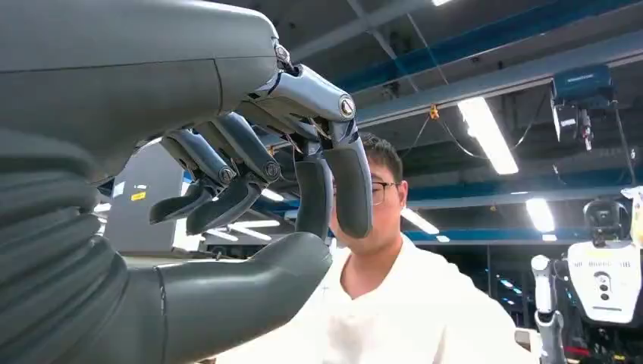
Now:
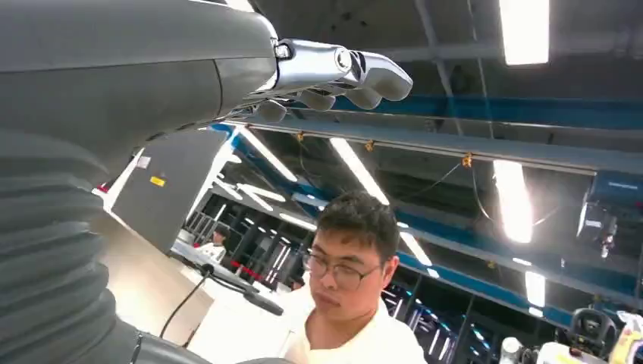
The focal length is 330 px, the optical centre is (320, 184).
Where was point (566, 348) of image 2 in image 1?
[590, 243]
